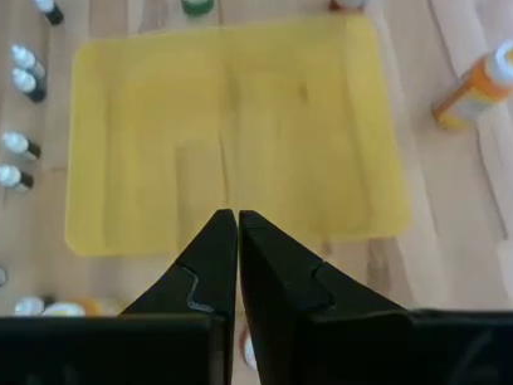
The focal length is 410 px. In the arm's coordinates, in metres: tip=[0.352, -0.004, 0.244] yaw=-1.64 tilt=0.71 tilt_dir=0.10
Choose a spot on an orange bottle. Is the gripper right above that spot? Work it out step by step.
Orange bottle: pixel (503, 68)
Spot straight below the gripper: (257, 282)
Gap right in the image: about 0.180 m
Gap up in the image: about 0.140 m
Image right, in the arm's axes = (cos(yaw), sin(yaw)) = (cos(-1.64), sin(-1.64)) = (-0.069, -0.998)
Image up, in the arm's axes = (-sin(yaw), cos(yaw)) = (0.998, -0.069)
Move = gap right * image right + gap up * image up = 0.180 * (-0.069, -0.998) + 0.140 * (0.998, -0.069) = (0.127, -0.189) m
Target = tip + move = (0.352, -0.004) + (0.127, -0.189) = (0.479, -0.193) m
Length of the move = sqrt(0.127^2 + (-0.189)^2) = 0.228 m
Lined up (within 0.02 m)? 0.228 >= 0.02, so no
